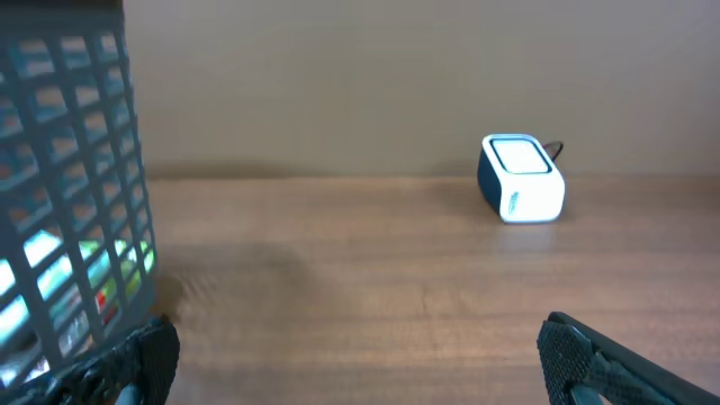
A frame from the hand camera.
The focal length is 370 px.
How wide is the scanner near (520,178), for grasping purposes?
~11.7 centimeters
